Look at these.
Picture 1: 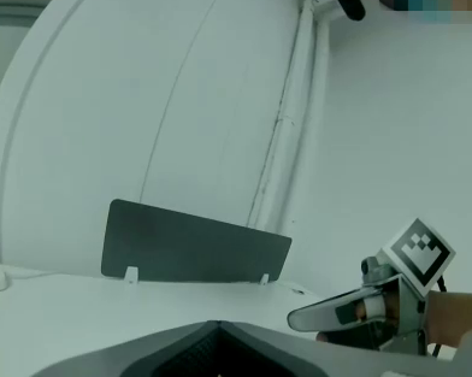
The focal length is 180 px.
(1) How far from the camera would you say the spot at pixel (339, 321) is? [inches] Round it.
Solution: about 6 inches
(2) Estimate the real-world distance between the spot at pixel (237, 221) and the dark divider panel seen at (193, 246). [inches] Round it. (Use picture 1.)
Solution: about 12 inches
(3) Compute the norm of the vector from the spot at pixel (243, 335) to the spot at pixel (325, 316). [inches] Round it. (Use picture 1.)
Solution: about 5 inches
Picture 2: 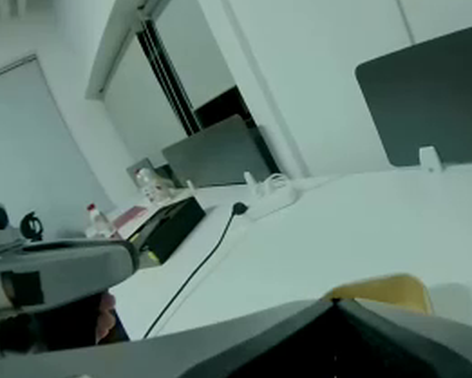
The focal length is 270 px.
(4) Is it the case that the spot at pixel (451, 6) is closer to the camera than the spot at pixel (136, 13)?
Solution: yes
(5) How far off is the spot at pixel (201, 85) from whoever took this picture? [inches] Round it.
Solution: about 54 inches
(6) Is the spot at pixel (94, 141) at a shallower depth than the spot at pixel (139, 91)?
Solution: no
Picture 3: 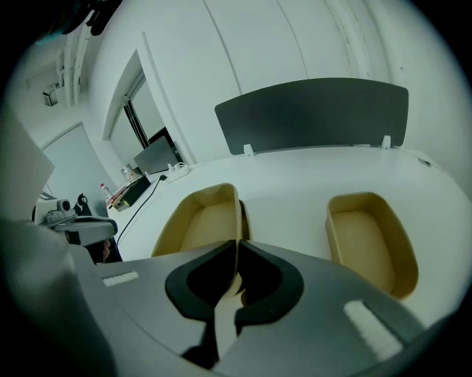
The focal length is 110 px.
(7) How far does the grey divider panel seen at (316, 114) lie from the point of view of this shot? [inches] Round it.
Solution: about 11 inches
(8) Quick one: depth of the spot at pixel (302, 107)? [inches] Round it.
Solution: about 12 inches
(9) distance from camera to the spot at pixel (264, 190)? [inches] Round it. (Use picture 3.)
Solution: about 11 inches
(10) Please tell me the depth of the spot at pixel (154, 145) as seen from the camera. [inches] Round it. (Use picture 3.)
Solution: about 27 inches
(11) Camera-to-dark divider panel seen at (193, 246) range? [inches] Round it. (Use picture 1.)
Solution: about 22 inches
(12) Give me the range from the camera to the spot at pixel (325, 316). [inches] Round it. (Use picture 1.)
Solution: about 6 inches
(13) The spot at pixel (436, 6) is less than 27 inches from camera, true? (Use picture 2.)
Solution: yes
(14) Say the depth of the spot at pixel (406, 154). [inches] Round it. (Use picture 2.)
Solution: about 19 inches
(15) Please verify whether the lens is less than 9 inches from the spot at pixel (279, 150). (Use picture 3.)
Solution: no
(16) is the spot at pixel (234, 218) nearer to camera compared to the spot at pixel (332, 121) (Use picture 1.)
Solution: yes
